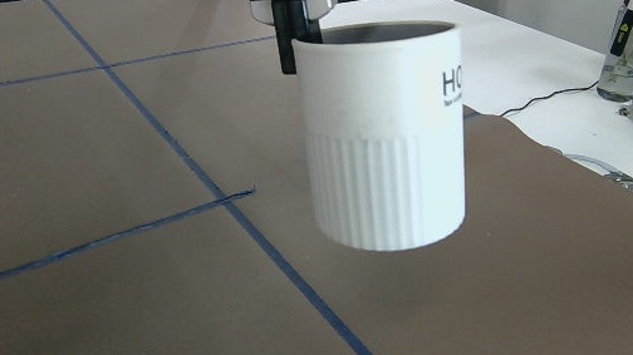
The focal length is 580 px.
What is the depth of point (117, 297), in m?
0.475
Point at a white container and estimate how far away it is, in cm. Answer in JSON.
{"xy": [379, 83], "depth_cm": 25.7}
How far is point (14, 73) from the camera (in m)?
0.849
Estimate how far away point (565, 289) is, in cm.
51.7
